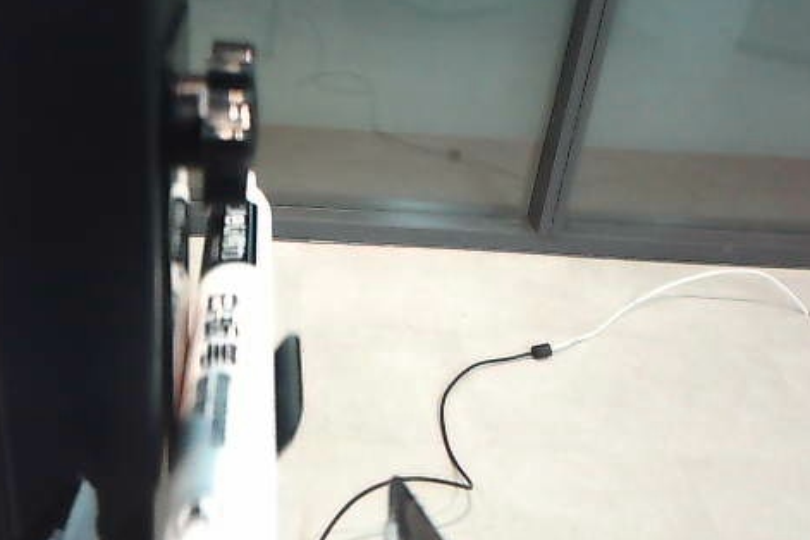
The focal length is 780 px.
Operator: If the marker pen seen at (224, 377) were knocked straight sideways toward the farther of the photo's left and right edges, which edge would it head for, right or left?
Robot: Right
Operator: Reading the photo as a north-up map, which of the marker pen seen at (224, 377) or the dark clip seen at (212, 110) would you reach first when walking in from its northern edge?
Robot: The dark clip
